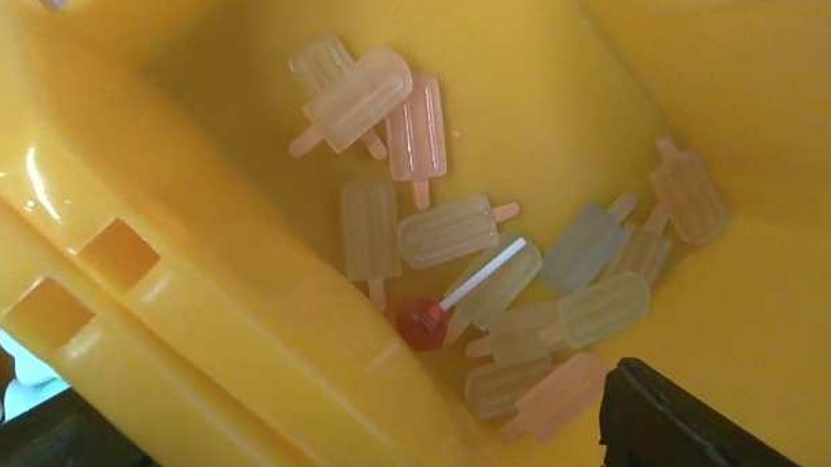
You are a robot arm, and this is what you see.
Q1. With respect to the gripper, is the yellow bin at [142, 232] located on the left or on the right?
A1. left

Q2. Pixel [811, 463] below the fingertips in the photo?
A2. yes

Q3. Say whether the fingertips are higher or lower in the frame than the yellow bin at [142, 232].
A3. lower

